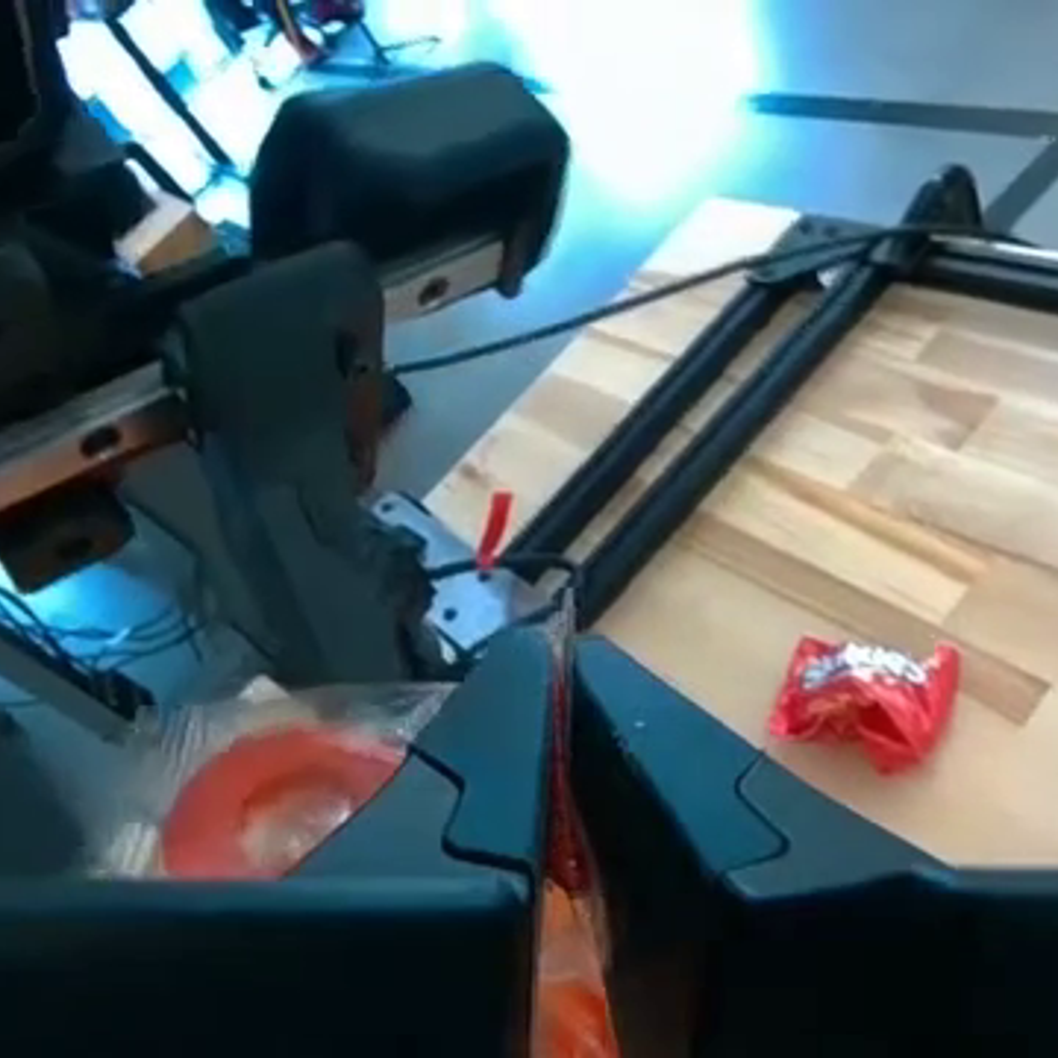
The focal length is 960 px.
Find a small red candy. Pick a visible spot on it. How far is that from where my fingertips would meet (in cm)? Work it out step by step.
Where the fingertips would meet: at (573, 687), depth ≈ 10.9 cm
Small red candy: at (871, 695), depth ≈ 39.0 cm
Forward = object depth - fingertip depth = 39.0 - 10.9 = 28.1 cm
Right of the fingertips ≈ 15.0 cm
Down from the fingertips ≈ 5.1 cm
Total distance = √(forward² + right² + down²) = √(28.1² + 15.0² + 5.1²) = 32.3 cm
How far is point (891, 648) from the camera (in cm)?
42.9
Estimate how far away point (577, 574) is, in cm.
52.7
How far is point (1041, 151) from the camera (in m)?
1.77
